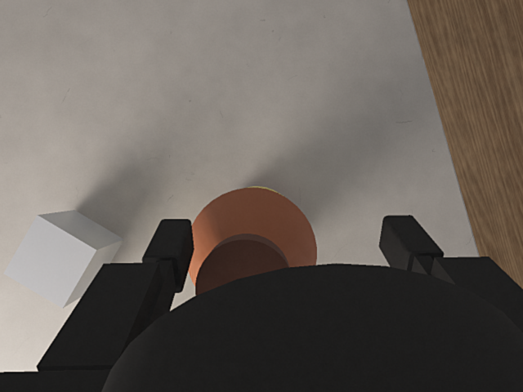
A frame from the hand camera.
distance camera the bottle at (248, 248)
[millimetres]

106 mm.

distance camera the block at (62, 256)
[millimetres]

240 mm.

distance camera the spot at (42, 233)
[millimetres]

240 mm.

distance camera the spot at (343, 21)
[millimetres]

279 mm.

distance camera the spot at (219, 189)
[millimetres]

284 mm.

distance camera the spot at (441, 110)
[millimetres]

1080 mm.

